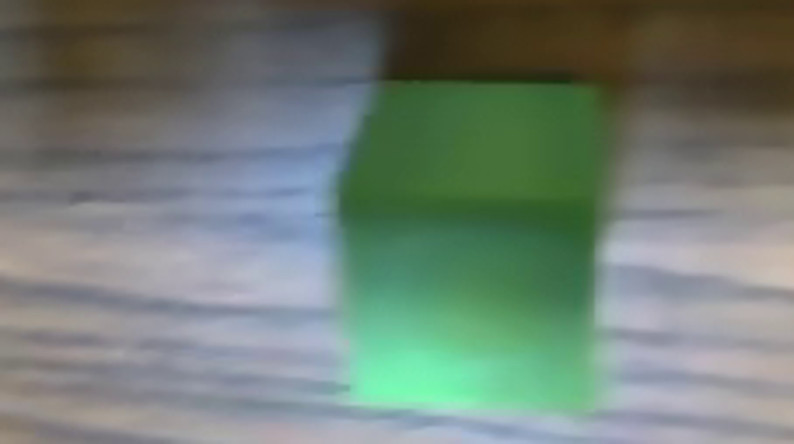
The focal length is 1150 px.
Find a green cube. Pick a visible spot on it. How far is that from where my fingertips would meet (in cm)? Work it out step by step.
Where the fingertips would meet: at (480, 437), depth ≈ 9.9 cm
Green cube: at (477, 246), depth ≈ 11.2 cm
Ahead = object depth - fingertip depth = 11.2 - 9.9 = 1.3 cm
Right of the fingertips ≈ 0.0 cm
Down from the fingertips ≈ -1.5 cm
Distance = sqrt(ahead^2 + right^2 + down^2) = sqrt(1.3^2 + 0.0^2 + (-1.5)^2) = 2.0 cm
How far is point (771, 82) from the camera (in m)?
0.133
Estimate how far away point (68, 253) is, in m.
0.147
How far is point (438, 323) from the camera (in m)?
0.117
